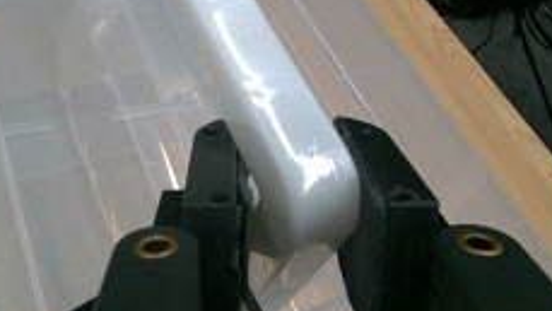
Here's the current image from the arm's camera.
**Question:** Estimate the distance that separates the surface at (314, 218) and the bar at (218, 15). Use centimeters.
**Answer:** 4.4

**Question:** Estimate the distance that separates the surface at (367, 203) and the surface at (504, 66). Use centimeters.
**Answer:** 161.4

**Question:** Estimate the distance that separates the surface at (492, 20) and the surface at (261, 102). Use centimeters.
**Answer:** 173.1

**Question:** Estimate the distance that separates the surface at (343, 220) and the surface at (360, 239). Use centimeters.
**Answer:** 0.4

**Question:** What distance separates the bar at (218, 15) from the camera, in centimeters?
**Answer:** 10.0

